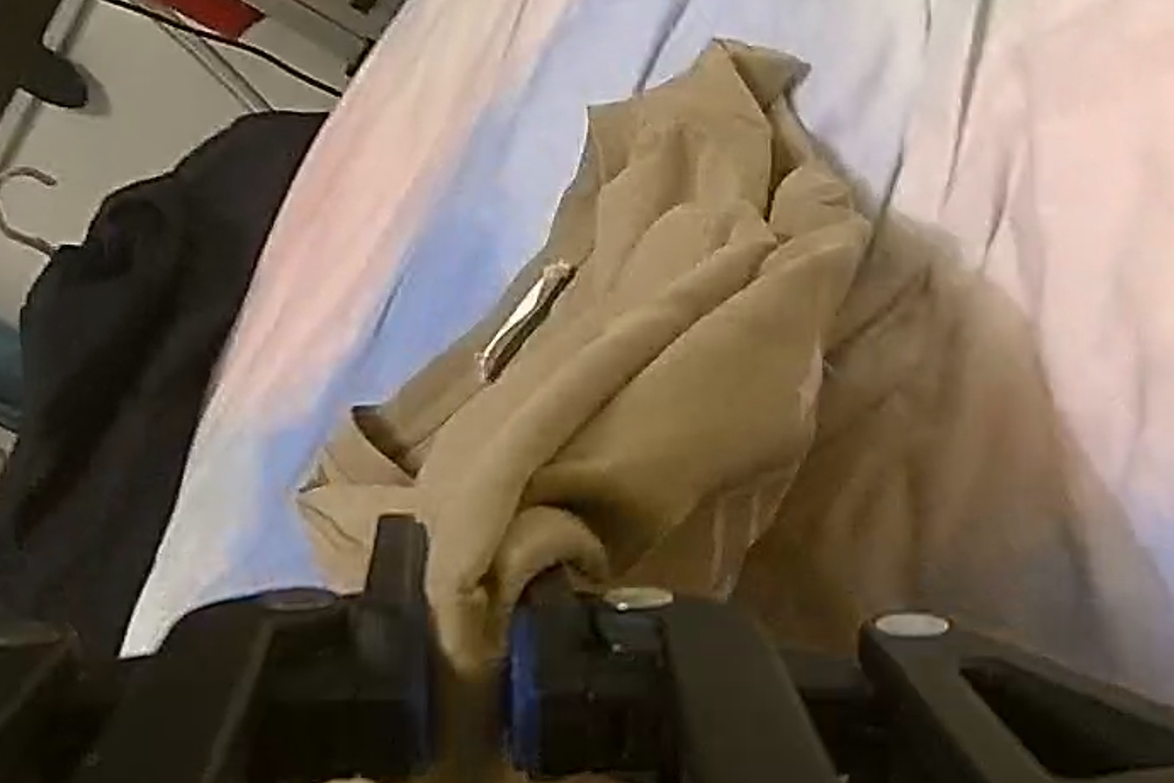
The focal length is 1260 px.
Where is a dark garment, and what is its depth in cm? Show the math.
Position in the image: (131, 311)
Edge pixels: (21, 324), (204, 394)
Span in the image = √((204 - 21)² + (394 - 324)²) = 196 px
Physical span ≈ 13.4 cm
Depth = focal length × physical span / span in the image = 1260 × 13.4 / 196 = 86.1 cm
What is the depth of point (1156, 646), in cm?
20.9
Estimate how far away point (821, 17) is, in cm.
43.6
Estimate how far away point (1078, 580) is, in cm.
23.5
